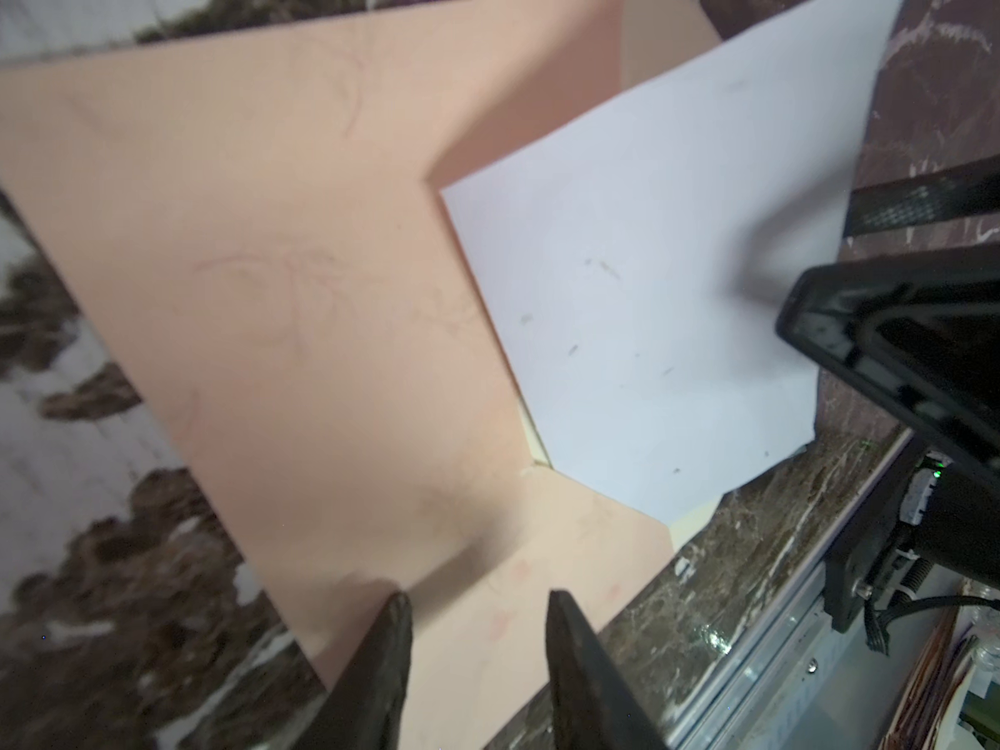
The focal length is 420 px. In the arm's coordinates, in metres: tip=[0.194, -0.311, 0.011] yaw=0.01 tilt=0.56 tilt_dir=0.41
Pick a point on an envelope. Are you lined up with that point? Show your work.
Envelope: at (219, 175)
Spot straight below the gripper: (451, 585)
Error right in the image ≈ -0.038 m
Error up in the image ≈ 0.083 m
Image right, in the arm's axes = (cos(yaw), sin(yaw)) = (cos(0.01), sin(0.01)) = (1.000, 0.010)
Image up, in the arm's axes = (-sin(yaw), cos(yaw)) = (-0.010, 1.000)
Move = error right * image right + error up * image up = -0.038 * (1.000, 0.010) + 0.083 * (-0.010, 1.000) = (-0.039, 0.083) m
New position = tip + move = (0.194, -0.311) + (-0.039, 0.083) = (0.155, -0.228) m
Length of the move = sqrt((-0.039)^2 + 0.083^2) = 0.092 m
Lined up (within 0.02 m)? 0.092 >= 0.02, so no
